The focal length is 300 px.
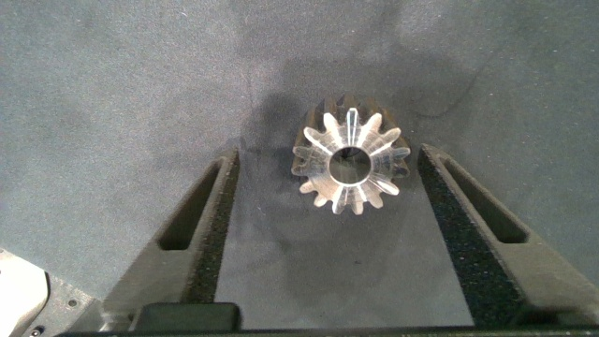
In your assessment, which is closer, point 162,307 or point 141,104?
point 162,307

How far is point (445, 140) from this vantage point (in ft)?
0.408

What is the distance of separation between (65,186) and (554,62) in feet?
0.718

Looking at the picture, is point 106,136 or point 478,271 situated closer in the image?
point 478,271

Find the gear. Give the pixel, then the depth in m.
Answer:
(351, 162), 0.114 m

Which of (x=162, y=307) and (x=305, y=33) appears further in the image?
(x=305, y=33)

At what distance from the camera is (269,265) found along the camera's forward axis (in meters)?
0.165

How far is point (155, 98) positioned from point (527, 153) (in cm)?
15.6

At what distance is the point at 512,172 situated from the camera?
0.422 ft

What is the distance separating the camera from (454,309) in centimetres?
17.0

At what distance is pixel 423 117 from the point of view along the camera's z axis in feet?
0.396

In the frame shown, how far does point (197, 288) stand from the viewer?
0.072m

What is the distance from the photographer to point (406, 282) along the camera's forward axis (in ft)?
0.535

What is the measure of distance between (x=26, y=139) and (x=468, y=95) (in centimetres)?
19.4

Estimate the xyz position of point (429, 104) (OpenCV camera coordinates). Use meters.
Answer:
(0.049, -0.025, 0.118)

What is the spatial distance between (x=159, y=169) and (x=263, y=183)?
0.049 metres

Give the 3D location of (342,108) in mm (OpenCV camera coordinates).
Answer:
(15, -24, 118)

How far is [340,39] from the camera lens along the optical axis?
0.110 meters
